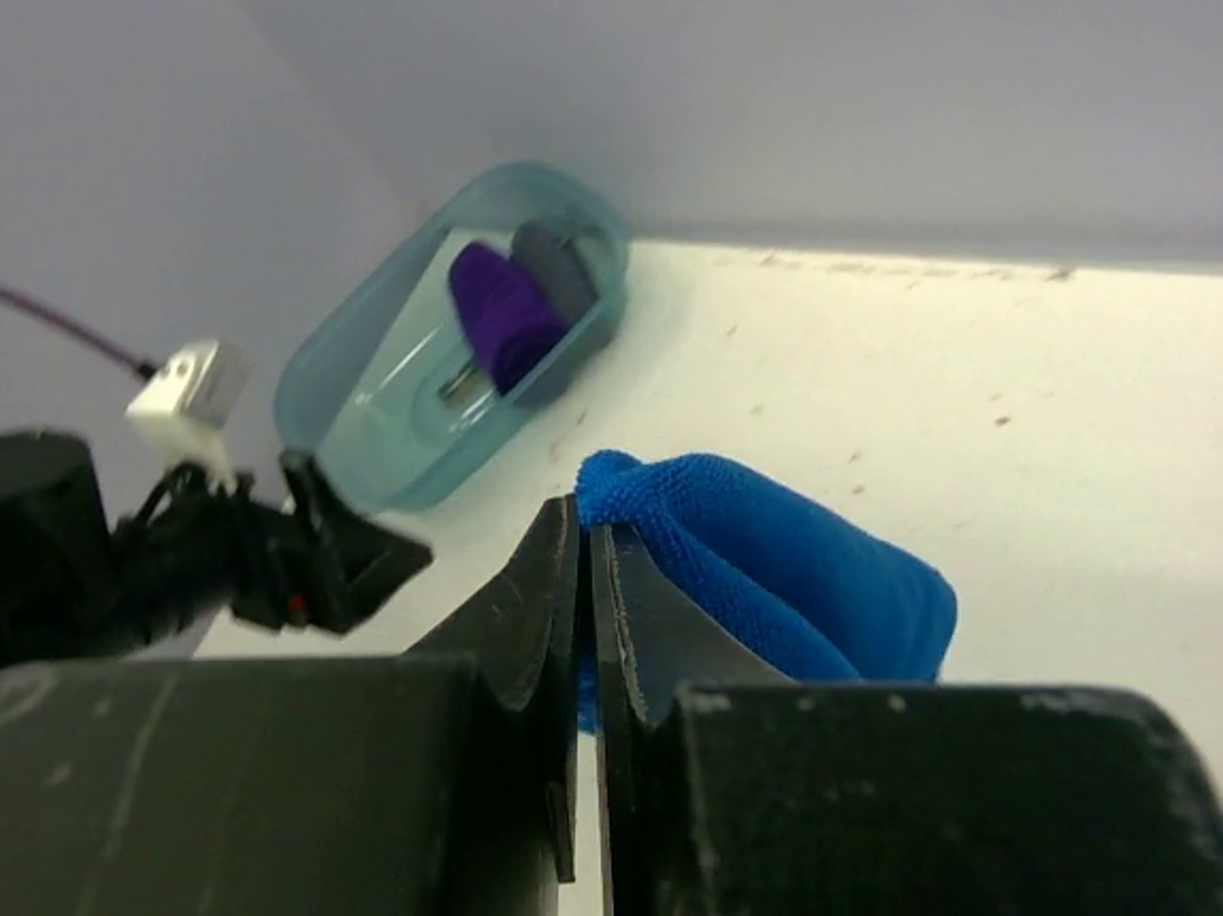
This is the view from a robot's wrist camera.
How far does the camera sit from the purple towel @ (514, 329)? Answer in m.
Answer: Approximately 0.719 m.
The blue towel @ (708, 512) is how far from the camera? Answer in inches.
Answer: Approximately 5.1 in.
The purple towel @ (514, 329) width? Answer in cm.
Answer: Approximately 7.9 cm.
